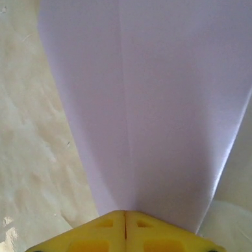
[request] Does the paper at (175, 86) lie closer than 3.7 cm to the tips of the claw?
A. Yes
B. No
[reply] B
